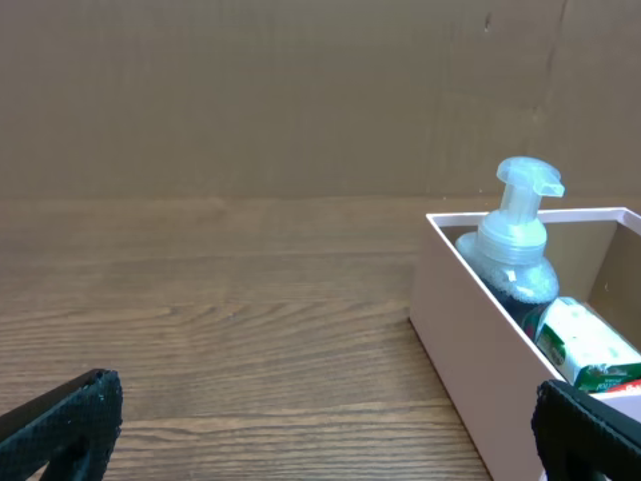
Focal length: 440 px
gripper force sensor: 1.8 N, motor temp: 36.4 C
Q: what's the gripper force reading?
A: 1.8 N
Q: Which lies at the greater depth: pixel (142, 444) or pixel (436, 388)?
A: That's pixel (436, 388).
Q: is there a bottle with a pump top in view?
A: Yes, there's a clear pump bottle in the box.
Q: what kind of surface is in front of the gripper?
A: brown wood-grain tabletop
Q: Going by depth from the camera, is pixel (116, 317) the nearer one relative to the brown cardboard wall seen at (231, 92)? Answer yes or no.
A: Yes
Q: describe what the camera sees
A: A pale open box holding a clear pump bottle and a green-and-white package sits on the right of a wooden surface, with black gripper fingers at the bottom corners and a plain brown backdrop behind.
